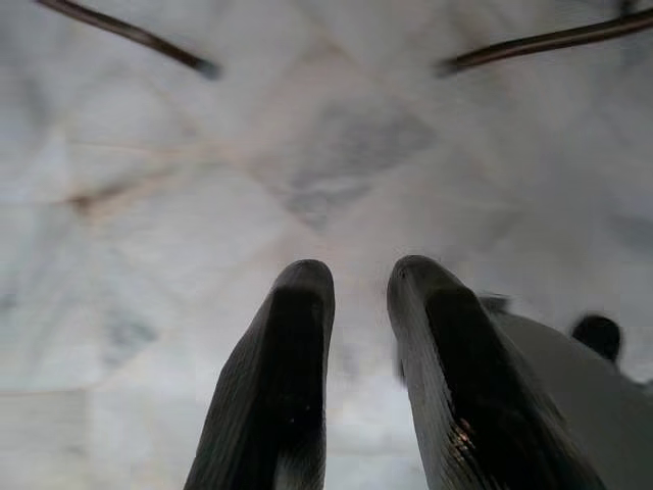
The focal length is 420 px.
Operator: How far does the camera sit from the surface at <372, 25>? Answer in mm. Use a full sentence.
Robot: The distance between the lens and the surface at <372, 25> is 766 millimetres.
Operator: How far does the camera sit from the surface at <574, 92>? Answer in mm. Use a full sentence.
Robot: The distance between the lens and the surface at <574, 92> is 751 millimetres.
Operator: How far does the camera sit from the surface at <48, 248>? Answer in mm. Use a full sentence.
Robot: The distance between the lens and the surface at <48, 248> is 767 millimetres.
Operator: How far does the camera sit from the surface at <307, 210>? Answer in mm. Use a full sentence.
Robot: The distance between the lens and the surface at <307, 210> is 698 millimetres.
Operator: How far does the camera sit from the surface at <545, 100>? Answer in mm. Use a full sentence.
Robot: The distance between the lens and the surface at <545, 100> is 750 millimetres.
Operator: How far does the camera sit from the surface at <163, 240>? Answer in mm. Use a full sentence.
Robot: The distance between the lens and the surface at <163, 240> is 745 millimetres.
